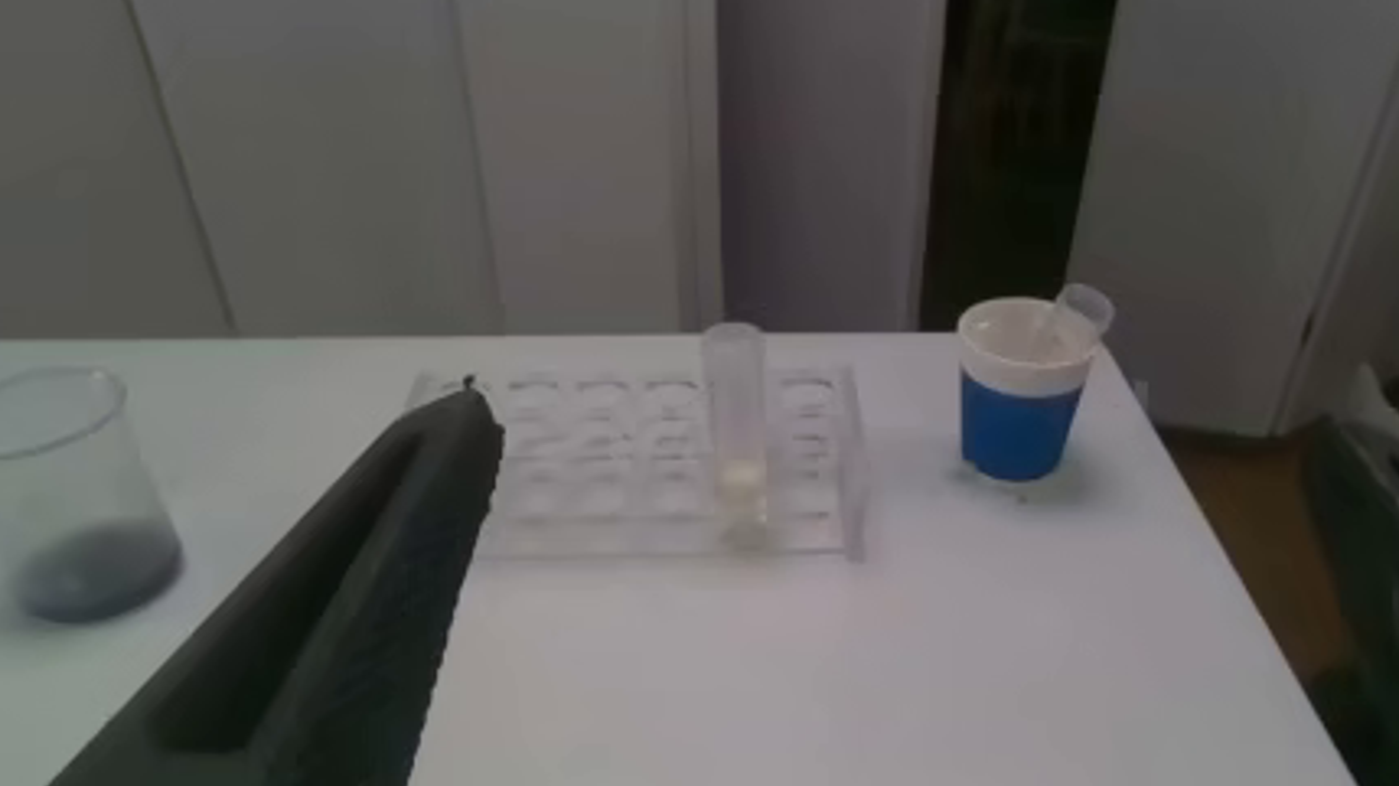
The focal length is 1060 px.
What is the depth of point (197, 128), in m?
1.351
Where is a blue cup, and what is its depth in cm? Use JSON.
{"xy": [1032, 340], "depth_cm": 58.9}
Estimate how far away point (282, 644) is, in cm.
8.6
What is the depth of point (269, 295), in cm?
149.0
